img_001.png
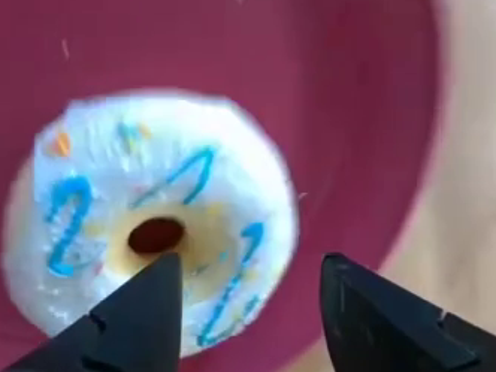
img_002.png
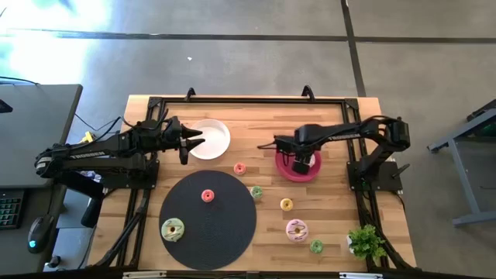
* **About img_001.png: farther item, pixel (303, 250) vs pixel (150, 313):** pixel (303, 250)
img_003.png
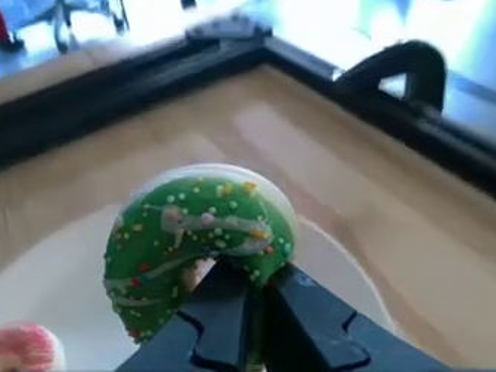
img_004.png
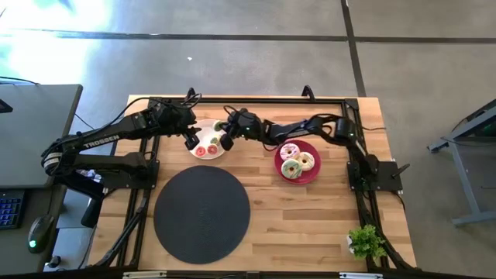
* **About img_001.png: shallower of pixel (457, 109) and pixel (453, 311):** pixel (457, 109)
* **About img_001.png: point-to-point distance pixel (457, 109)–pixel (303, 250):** 8.7 centimetres
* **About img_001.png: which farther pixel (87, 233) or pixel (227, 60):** pixel (227, 60)
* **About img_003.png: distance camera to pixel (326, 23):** 244.5 centimetres
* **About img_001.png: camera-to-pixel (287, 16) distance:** 15.5 centimetres
